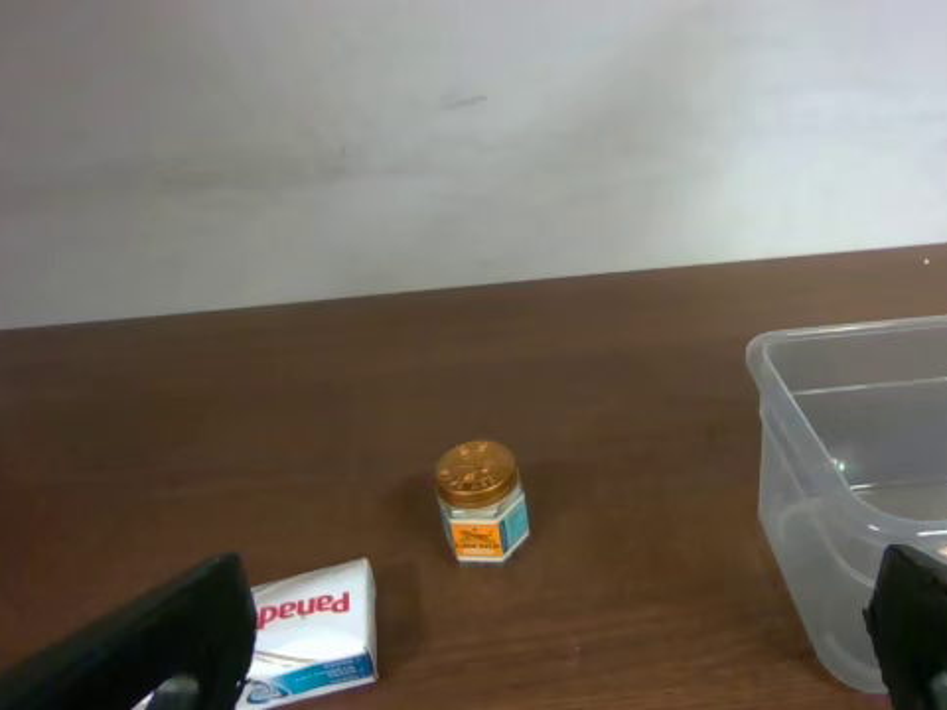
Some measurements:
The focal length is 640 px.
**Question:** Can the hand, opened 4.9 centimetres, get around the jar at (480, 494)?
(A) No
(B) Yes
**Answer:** B

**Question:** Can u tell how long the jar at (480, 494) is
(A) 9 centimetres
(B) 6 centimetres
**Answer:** B

